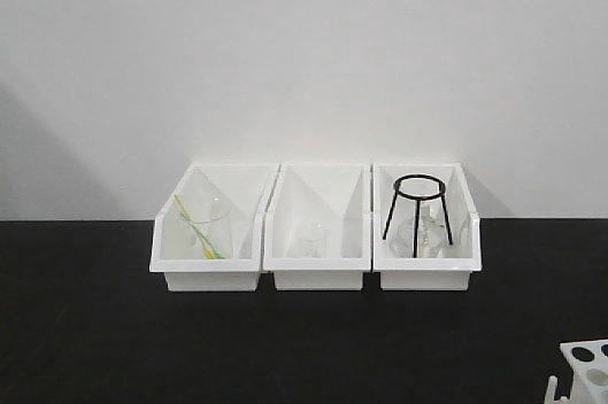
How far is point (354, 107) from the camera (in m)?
0.948
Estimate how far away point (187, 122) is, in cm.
95.6
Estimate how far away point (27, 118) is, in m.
0.950
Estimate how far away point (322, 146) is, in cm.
98.1
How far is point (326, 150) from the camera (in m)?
0.982
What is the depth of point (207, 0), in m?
0.879
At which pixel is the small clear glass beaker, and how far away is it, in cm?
(312, 234), 97.0 cm
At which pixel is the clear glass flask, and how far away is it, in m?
(432, 242), 0.920 m
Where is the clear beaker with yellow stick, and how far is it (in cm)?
(210, 227), 99.0 cm
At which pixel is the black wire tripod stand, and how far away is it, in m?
(398, 180), 0.989 m
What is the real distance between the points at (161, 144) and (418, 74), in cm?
45.6
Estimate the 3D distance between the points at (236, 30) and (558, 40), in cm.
51.5
